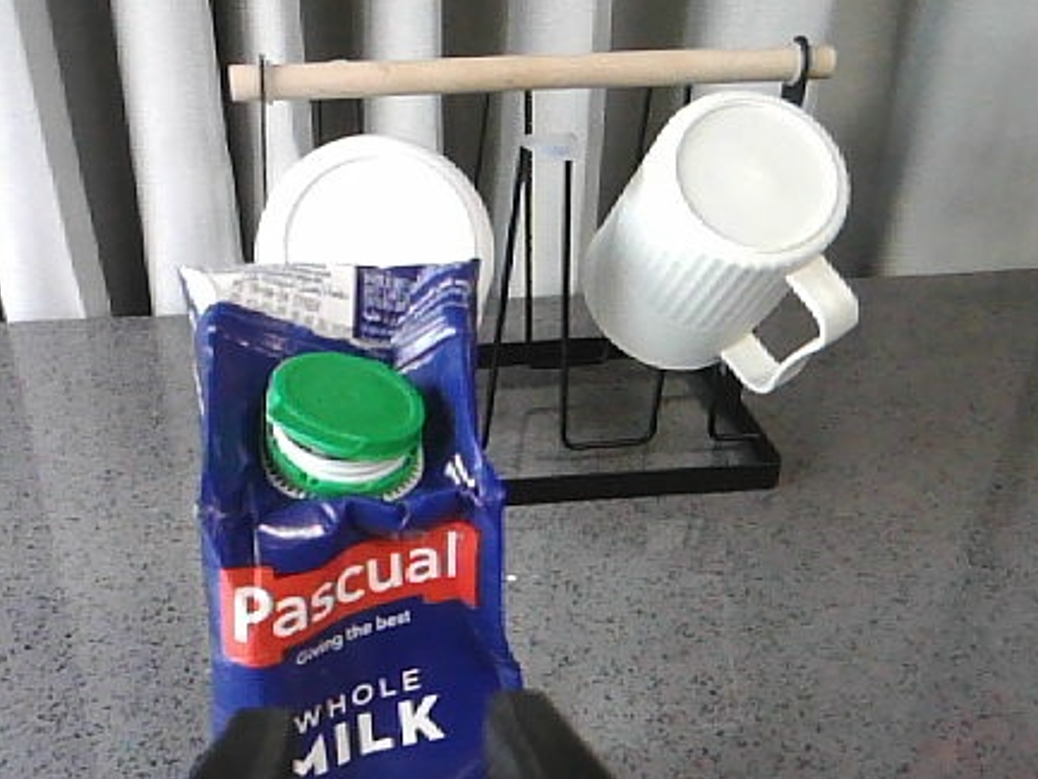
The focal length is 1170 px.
(1) How broad is the cup?
Options: 5.0 centimetres | 10.0 centimetres | 3.5 centimetres | 7.1 centimetres
Solution: 10.0 centimetres
